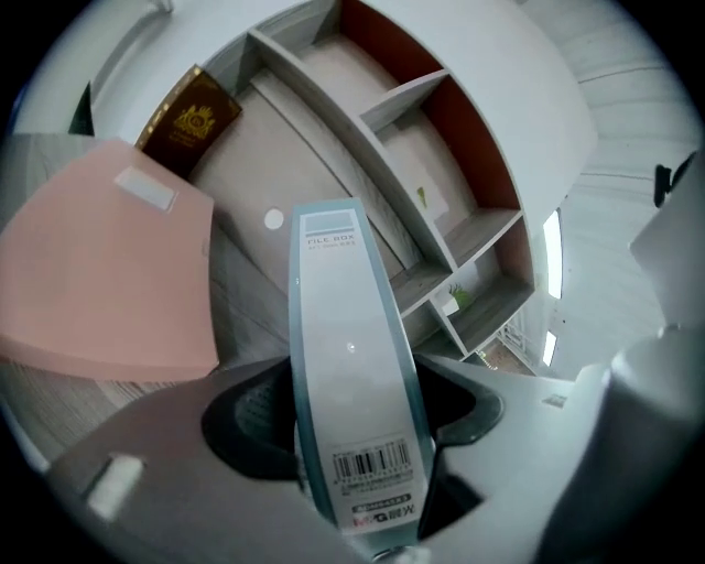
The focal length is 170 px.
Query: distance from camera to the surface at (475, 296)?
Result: 46.8 cm.
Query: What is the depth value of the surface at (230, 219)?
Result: 32.8 cm.
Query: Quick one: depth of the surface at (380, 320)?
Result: 8.6 cm.
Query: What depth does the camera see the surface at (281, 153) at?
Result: 29.2 cm.
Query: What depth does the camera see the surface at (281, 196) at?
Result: 32.8 cm.
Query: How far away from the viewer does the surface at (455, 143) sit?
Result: 27.9 cm.
